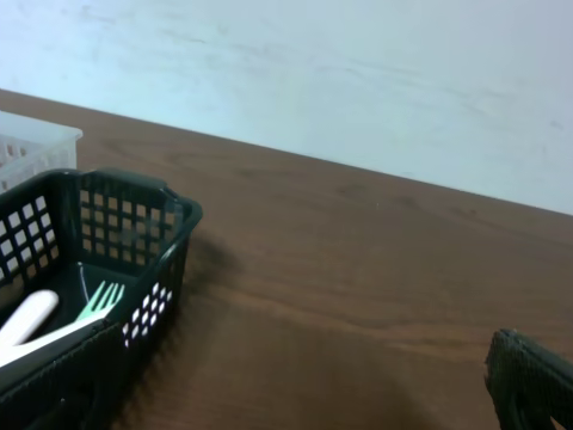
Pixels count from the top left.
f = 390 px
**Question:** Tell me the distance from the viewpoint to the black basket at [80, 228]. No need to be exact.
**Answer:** Its depth is about 0.31 m.

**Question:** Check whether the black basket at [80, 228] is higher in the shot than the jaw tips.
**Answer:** Yes.

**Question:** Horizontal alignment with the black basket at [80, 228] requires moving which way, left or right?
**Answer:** Left, as far as I can tell.

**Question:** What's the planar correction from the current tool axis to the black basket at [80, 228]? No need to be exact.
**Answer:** Move 0.18 m to the left and 0.07 m down.

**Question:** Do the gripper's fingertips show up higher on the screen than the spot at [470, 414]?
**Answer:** Yes.

